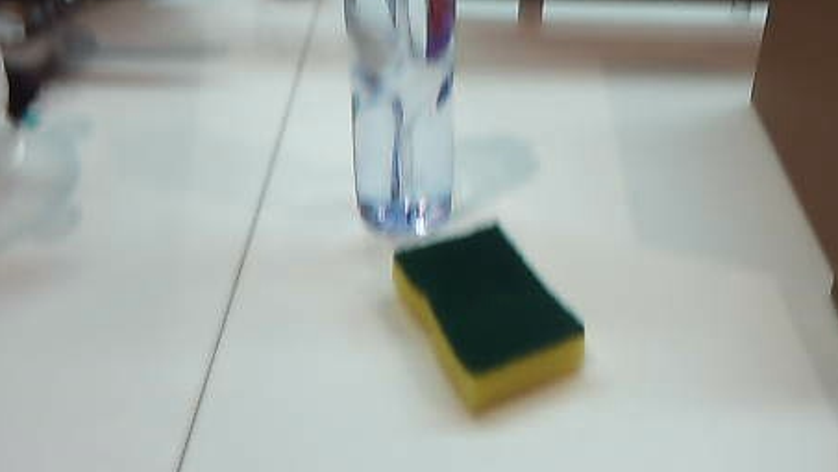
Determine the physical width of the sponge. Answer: 6.9cm
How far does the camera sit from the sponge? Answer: 43.6cm
